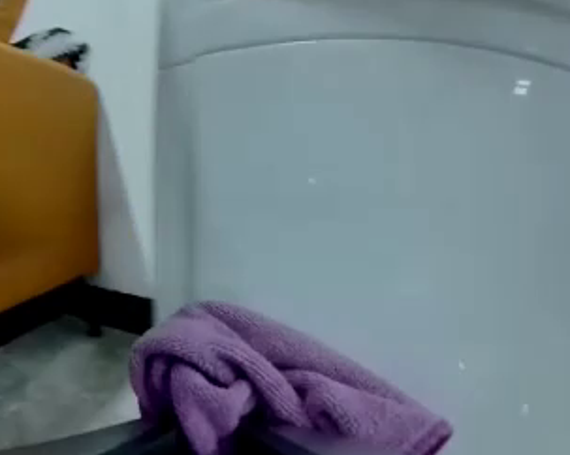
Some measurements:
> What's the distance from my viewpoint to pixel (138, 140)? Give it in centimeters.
48.3 cm
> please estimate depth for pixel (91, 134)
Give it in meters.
0.465 m
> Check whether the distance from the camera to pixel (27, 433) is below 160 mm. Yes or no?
no
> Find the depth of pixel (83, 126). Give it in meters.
0.444 m
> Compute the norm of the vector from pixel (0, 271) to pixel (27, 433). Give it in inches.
9.8 in
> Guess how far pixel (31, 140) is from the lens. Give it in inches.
12.8 in
